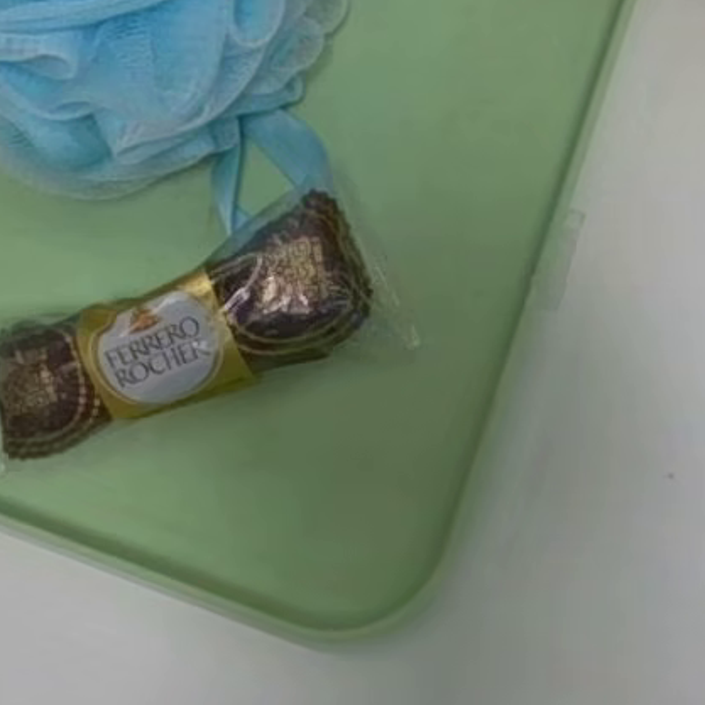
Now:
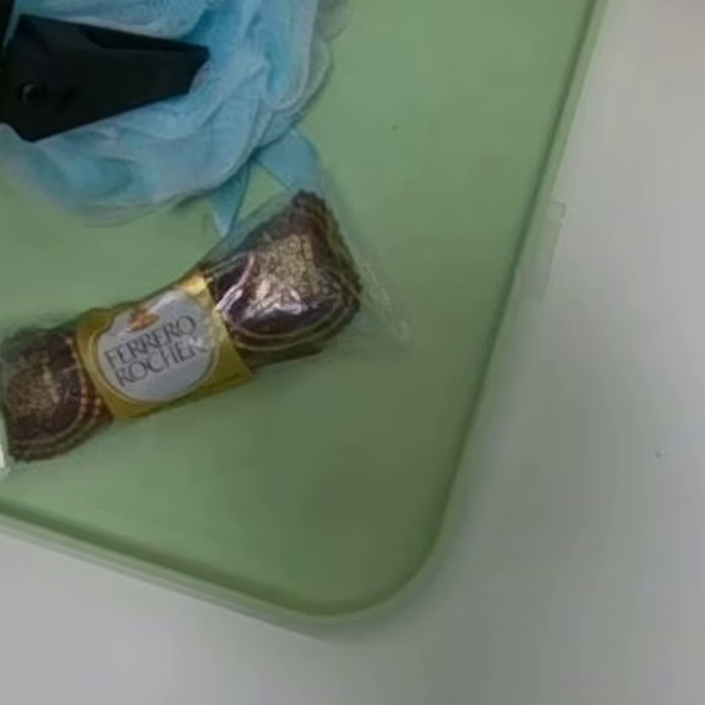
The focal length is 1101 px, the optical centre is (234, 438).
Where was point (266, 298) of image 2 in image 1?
[273, 301]
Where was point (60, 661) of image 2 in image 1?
[53, 664]
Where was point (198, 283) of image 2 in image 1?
[203, 283]
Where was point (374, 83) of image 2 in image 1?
[390, 77]
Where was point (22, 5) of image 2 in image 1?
moved
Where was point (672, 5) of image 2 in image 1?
[701, 7]
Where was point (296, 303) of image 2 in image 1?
[304, 307]
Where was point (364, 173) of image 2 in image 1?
[377, 171]
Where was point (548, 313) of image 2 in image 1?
[563, 325]
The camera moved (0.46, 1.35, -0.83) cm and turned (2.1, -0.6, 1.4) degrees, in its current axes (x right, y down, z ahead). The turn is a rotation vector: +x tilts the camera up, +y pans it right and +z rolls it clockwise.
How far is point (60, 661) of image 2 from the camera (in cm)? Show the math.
Same point in image 1: (53, 664)
Lens distortion: small
Without the rotation = (53, 664) rotated by (-2.1, 0.6, -1.4) degrees = (69, 710)
Shift in y = 710 − 661 = 49 px
Pixels from centre = 710 − 438 = 272 px
Depth = (focal length × move down − pixels from centre × move ahead) / shift = (1101 × 1.35 − 272 × (-0.83)) / 49 = (1486.35 − (-225.76)) / 49 = 1712.11 / 49 = 34.9 cm
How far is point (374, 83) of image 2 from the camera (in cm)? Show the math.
Same point in image 1: (390, 77)
Lens distortion: small
Without the rotation = (390, 77) rotated by (-2.1, 0.6, -1.4) degrees = (392, 117)
Shift in y = 117 − 83 = 34 px
Pixels from centre = 117 − 438 = -321 px
Depth = (focal length × move down − pixels from centre × move ahead) / shift = (1101 × 1.35 − (-321) × (-0.83)) / 34 = (1486.35 − 266.43) / 34 = 1219.92 / 34 = 35.9 cm
